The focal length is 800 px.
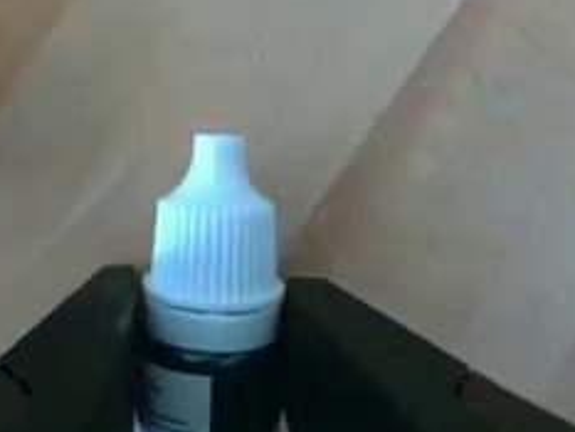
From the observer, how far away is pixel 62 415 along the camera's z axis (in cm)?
6.3

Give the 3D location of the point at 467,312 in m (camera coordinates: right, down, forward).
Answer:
(0.027, 0.015, 0.132)

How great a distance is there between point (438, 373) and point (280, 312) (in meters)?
0.023

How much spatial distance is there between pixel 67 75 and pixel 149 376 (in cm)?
4.1

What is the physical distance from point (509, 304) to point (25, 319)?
74 mm

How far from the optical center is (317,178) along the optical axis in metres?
0.119

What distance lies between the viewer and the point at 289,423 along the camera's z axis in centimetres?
10.0

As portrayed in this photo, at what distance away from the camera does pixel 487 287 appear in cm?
13.2

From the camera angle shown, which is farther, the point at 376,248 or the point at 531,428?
the point at 376,248

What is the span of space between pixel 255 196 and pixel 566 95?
0.059m

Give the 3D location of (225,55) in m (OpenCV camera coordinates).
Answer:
(-0.009, -0.022, 0.110)

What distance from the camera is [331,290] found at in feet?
0.331

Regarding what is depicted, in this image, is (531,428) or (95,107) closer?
(531,428)

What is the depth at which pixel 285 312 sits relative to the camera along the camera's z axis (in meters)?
0.100

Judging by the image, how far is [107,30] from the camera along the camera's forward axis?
10.4 cm

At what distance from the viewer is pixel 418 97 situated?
0.397 feet

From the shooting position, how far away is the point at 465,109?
12.4 centimetres

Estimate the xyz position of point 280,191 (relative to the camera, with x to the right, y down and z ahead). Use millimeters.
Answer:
(-2, -4, 117)

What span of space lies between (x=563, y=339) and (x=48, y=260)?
83mm

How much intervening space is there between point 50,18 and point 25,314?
41 millimetres
